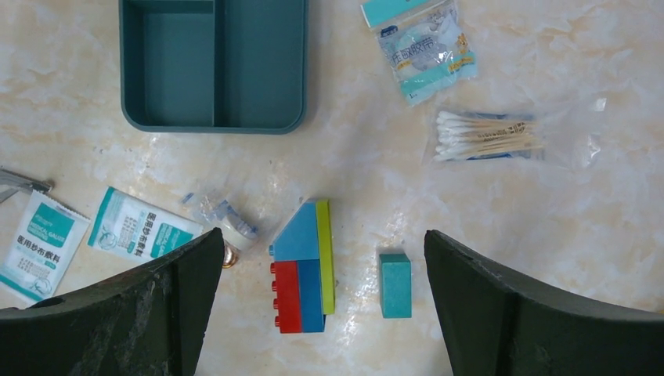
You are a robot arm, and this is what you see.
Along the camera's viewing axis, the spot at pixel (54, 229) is 32.0 centimetres out.
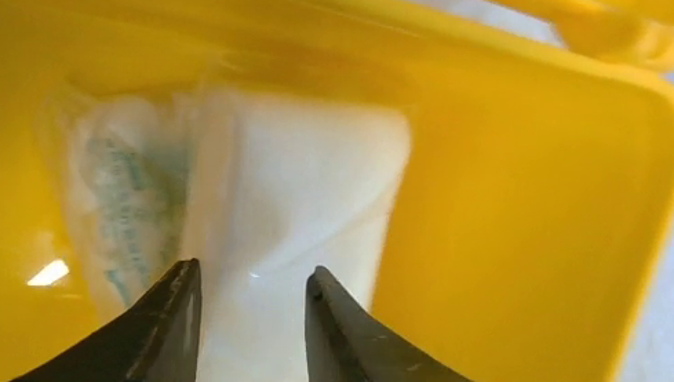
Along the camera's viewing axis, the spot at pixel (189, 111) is 18.8 centimetres out.
